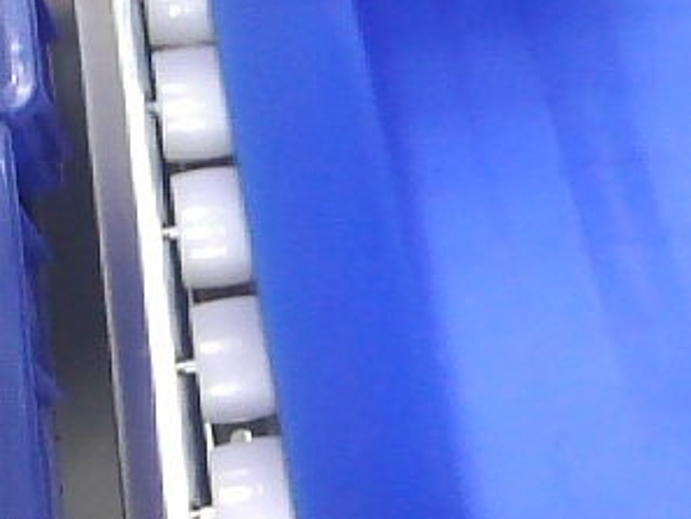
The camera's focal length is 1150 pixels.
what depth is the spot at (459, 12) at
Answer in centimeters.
Around 30.1 centimeters.

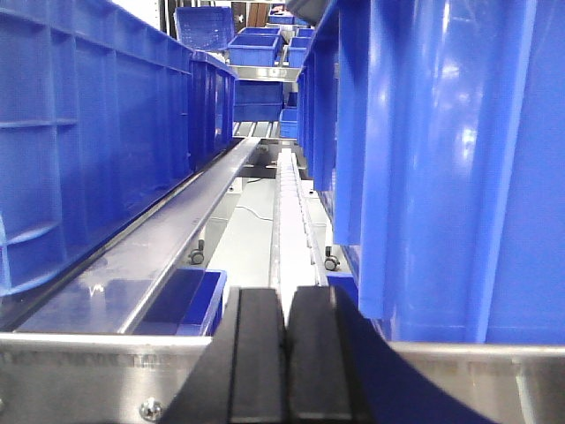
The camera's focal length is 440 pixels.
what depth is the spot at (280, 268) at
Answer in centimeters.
Around 32.3 centimeters.

